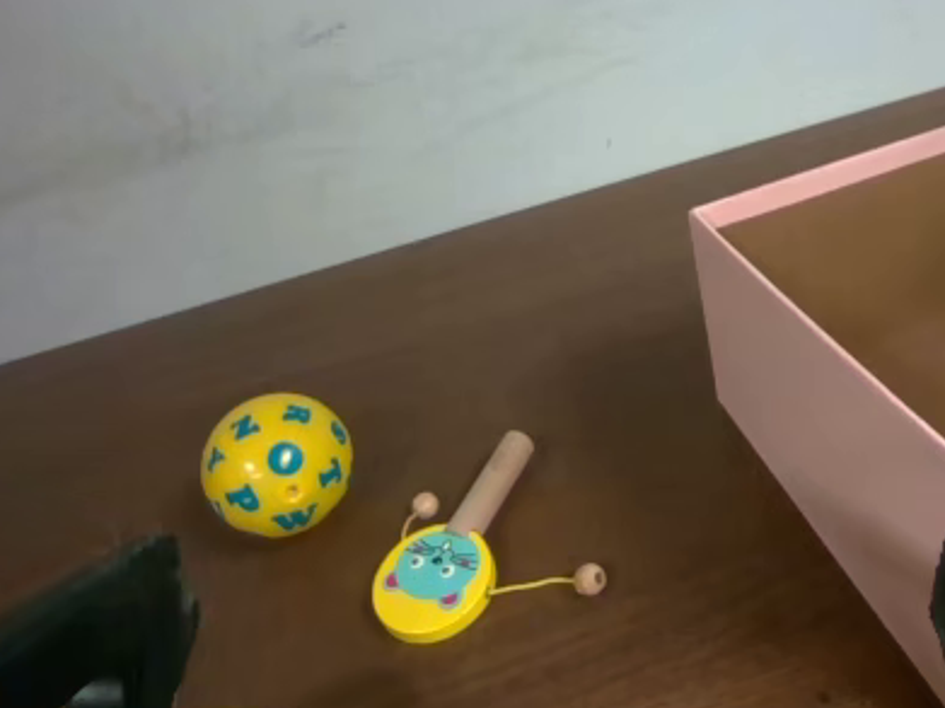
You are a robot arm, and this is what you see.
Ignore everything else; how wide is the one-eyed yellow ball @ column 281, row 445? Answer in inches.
~2.4 inches.
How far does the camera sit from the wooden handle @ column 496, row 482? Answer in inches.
~13.6 inches.
